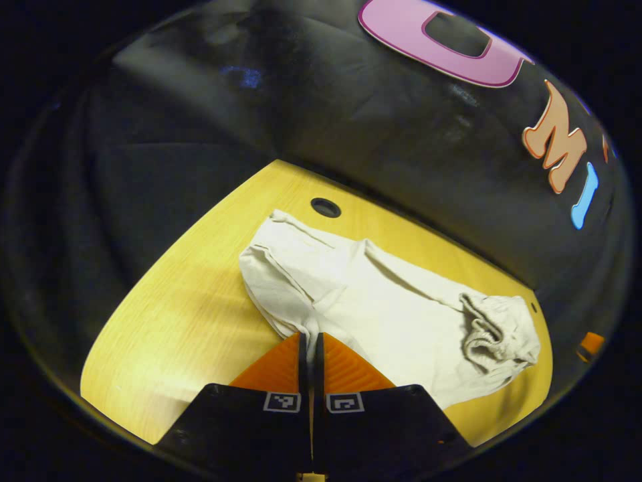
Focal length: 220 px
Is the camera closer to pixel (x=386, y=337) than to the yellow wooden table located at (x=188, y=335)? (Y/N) N
